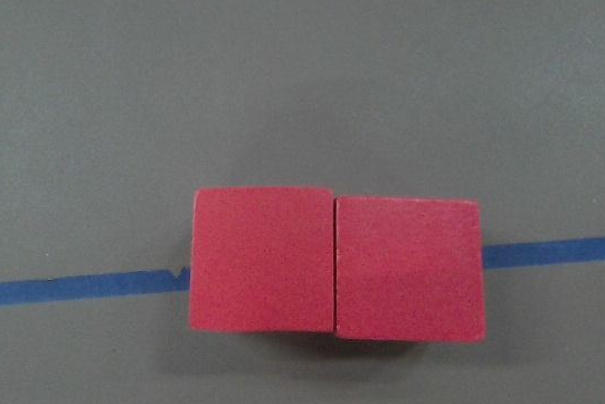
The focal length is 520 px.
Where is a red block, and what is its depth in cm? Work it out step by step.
Pixel: (408, 282)
Opposite edges: (337, 268), (481, 268)
Apparent size = 481 − 337 = 144 px
Physical size ≈ 5.0 cm
Depth = focal length × physical size ÷ apparent size = 520 × 5.0 ÷ 144 = 18.1 cm
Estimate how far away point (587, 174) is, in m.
0.235
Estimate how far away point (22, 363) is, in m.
0.223
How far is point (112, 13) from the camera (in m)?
0.254
